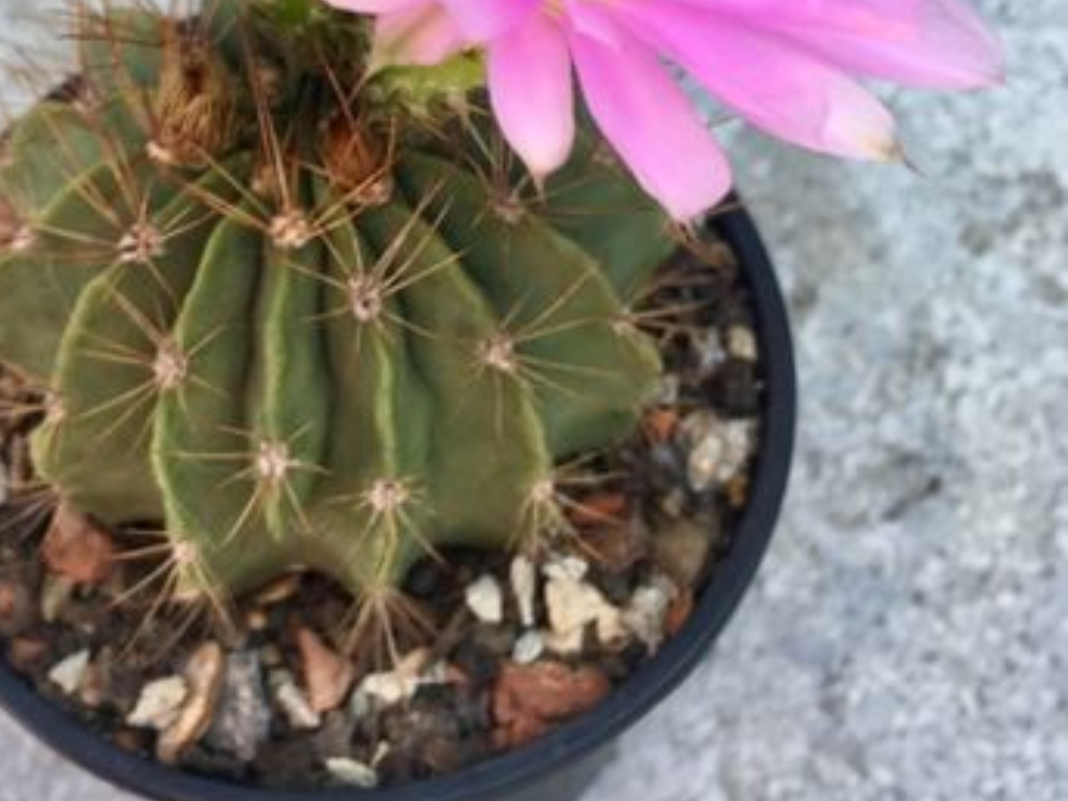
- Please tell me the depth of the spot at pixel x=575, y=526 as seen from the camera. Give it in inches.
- Depth: 16.6 in.
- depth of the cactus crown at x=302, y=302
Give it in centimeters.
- Looks like 36.9 cm.
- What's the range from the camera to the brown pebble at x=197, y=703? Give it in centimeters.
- It's 40.8 cm away.
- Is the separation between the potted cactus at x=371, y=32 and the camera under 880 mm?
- yes
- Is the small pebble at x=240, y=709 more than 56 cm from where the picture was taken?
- no
